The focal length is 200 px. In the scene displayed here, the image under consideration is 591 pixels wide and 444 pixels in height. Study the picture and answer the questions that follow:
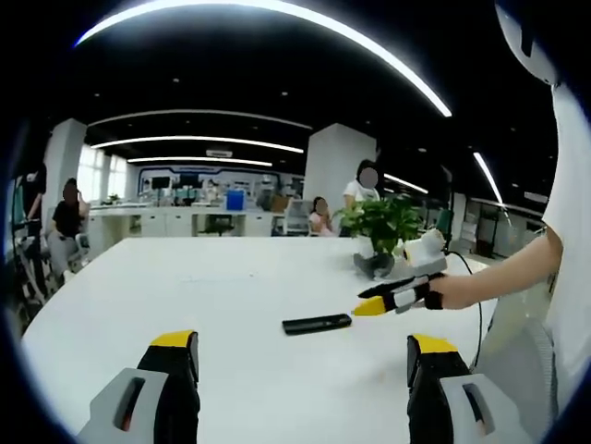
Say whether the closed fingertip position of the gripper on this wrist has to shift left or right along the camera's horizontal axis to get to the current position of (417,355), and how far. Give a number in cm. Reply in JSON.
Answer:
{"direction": "right", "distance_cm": 6.0}

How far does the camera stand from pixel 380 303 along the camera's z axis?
0.868 ft

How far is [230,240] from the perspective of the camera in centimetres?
100.0

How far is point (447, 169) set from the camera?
1499 millimetres

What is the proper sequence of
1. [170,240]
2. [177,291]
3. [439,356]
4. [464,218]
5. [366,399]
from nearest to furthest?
[439,356]
[366,399]
[177,291]
[170,240]
[464,218]

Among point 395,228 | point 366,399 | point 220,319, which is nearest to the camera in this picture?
point 366,399

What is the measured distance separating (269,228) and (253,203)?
2.239 ft

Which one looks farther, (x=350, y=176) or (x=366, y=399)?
(x=350, y=176)

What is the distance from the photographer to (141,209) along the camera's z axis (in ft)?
5.576

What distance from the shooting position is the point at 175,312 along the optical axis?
0.337m

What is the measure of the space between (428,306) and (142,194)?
484.7 cm

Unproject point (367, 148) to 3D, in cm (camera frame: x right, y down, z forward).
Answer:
(99.5, -141.5, 281.6)

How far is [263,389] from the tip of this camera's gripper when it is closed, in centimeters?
19.2

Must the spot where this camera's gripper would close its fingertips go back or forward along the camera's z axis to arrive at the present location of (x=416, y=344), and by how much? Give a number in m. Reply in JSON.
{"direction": "back", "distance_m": 0.040}

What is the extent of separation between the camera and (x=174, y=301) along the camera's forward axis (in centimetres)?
37.7

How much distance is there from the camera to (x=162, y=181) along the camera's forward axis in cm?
323.5

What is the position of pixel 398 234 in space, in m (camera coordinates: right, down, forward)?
(0.355, -0.007, 0.686)

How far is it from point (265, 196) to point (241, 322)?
2.767 m

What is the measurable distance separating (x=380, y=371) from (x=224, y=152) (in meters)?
4.844

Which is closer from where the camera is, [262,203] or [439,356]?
[439,356]

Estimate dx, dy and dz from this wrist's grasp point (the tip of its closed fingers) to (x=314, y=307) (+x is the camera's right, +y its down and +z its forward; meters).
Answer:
(0.025, 0.123, 0.333)

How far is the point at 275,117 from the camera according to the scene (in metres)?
2.891

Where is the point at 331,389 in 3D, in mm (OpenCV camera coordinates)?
(39, 223, 218)

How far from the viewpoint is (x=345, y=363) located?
278mm

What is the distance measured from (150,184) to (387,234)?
188.88 inches

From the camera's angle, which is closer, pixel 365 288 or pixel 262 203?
pixel 365 288

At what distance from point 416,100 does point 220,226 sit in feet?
11.258
